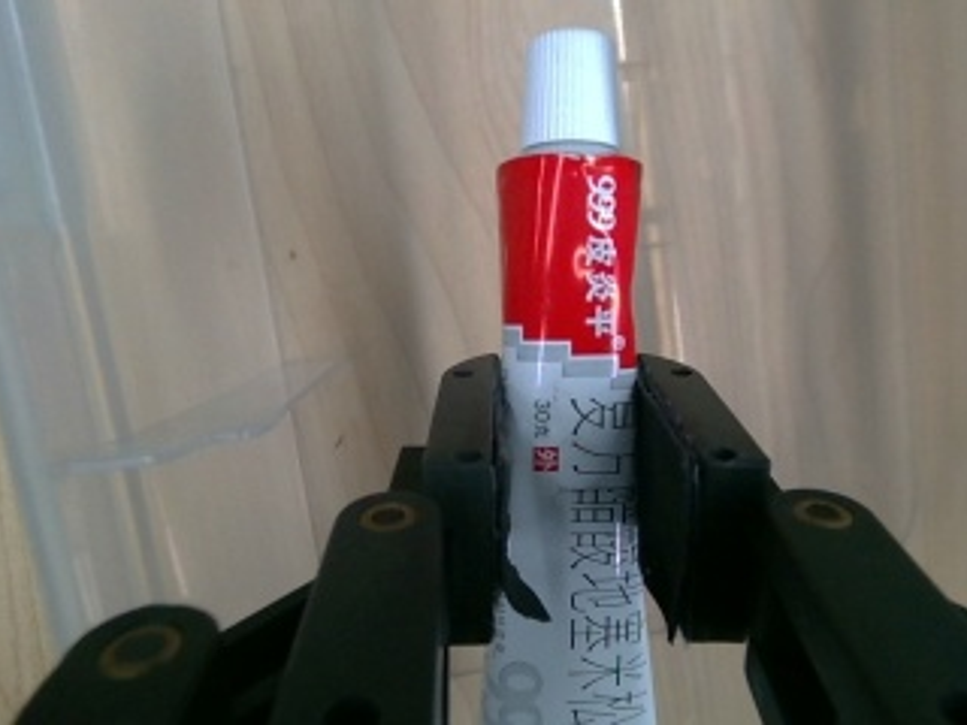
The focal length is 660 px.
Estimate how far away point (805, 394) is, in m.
0.187
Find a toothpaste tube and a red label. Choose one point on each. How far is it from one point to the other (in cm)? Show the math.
Toothpaste tube: at (569, 663), depth ≈ 9.4 cm
Red label: at (569, 194), depth ≈ 9.3 cm
Difference across the image ≈ 6.7 cm
Depth difference = 9.4 - 9.3 = 0.1 cm
Total distance = √(difference across the image² + depth difference²) = √(6.7² + 0.1²) = 6.7 cm
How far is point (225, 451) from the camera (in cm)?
16.6
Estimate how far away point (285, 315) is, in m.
0.164
